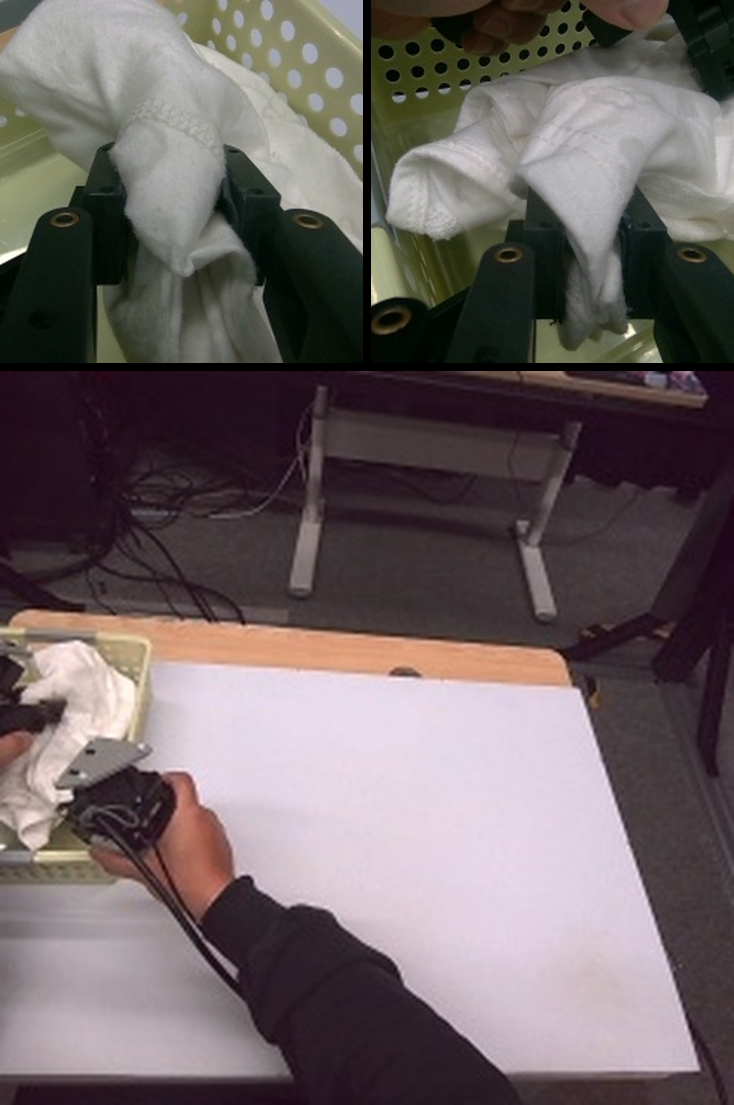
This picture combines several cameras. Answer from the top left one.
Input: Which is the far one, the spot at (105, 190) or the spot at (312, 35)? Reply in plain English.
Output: That would be the spot at (312, 35).
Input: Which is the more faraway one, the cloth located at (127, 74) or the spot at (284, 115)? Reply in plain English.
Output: That would be the spot at (284, 115).
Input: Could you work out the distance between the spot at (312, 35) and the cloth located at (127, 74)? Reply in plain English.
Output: About 0.087 meters apart.
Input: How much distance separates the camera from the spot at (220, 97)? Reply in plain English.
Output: It's roughly 0.101 meters from the lens.
